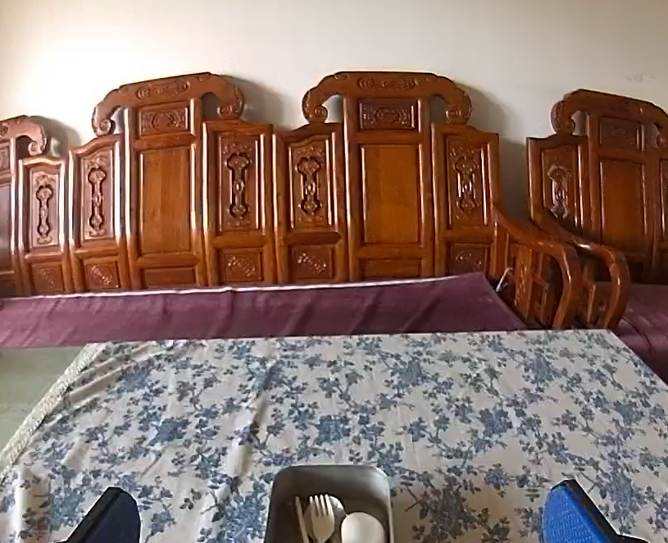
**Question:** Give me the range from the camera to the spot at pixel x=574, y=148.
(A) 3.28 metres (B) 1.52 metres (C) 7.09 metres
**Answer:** B

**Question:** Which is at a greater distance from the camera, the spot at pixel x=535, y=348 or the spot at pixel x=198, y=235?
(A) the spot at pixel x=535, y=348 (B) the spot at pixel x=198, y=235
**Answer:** B

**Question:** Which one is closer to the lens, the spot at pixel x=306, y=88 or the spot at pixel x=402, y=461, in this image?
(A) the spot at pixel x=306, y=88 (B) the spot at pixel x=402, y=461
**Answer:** B

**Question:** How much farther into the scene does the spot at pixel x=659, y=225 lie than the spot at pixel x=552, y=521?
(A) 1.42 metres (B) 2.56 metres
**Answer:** A

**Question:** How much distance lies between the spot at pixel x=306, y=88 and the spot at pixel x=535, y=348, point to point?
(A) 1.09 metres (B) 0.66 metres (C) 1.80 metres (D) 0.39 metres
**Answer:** A

